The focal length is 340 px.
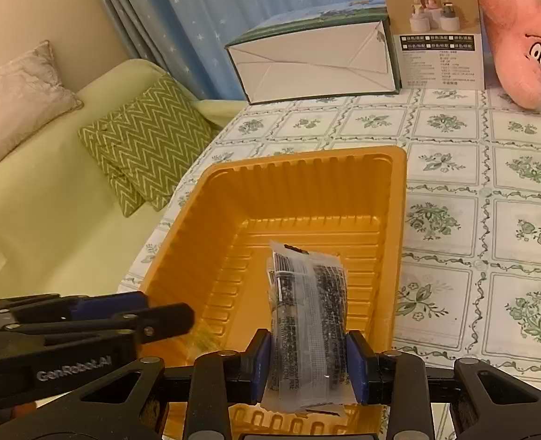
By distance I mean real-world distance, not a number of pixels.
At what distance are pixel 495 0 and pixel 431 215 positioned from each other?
34.5 cm

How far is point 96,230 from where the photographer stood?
1.241 metres

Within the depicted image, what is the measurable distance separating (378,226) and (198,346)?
0.203 m

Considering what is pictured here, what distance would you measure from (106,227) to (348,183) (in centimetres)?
112.2

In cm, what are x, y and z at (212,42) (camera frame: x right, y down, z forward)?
(-22.6, -65.5, 116.9)

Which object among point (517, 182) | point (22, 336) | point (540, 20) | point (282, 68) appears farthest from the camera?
point (282, 68)

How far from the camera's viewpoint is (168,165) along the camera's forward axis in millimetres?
1172

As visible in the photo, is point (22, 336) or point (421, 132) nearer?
point (22, 336)

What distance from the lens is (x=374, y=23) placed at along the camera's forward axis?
42.8cm

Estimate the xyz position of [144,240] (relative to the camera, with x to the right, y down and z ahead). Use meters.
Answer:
(-0.406, 0.060, 1.079)

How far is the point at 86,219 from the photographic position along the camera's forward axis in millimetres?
1210

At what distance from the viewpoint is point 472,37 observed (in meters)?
0.387

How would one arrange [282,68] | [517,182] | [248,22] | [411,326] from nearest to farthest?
[411,326]
[517,182]
[282,68]
[248,22]

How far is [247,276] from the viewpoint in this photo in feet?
1.129

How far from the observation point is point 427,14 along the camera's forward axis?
39.8cm

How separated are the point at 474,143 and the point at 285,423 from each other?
14.11 inches

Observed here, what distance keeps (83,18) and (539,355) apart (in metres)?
1.796

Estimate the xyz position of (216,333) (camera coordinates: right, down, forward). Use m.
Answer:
(-0.052, 0.103, 0.310)

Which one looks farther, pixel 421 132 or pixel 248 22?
pixel 248 22

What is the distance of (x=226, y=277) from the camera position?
35.4cm

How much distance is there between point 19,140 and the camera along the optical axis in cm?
101.1

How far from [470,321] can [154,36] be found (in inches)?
57.84
